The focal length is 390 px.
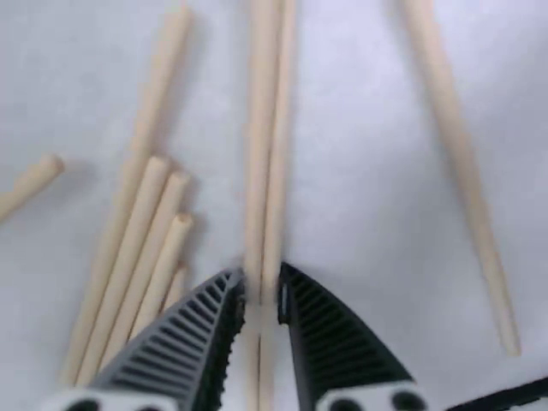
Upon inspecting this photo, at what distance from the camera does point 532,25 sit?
0.10 m

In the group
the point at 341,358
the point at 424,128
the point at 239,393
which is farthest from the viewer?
the point at 239,393

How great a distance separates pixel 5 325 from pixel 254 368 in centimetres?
9.1

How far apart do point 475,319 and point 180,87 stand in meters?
0.14

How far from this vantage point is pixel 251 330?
137 mm

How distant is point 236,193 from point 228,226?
0.01 metres

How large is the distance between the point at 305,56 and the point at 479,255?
0.305ft

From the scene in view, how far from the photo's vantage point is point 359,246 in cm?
13.2

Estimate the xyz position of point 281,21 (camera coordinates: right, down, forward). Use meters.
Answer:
(0.002, -0.045, 0.094)

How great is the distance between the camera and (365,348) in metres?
0.09

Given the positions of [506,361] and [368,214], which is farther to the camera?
[506,361]

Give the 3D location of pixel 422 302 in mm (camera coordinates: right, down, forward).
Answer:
(56, 37, 148)

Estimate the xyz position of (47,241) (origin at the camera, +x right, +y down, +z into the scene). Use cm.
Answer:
(-7.1, 1.1, 12.2)

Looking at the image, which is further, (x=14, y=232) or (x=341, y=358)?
(x=14, y=232)

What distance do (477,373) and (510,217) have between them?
8.3cm

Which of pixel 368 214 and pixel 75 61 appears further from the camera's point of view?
pixel 368 214

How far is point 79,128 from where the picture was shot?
10.4cm

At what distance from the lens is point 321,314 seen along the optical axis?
0.343ft

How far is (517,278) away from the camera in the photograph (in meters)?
0.14

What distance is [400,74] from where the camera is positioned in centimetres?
10.3

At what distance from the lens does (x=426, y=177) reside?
120mm

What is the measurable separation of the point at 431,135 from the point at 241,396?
12.3 centimetres

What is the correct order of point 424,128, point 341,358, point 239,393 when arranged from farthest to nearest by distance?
point 239,393
point 424,128
point 341,358
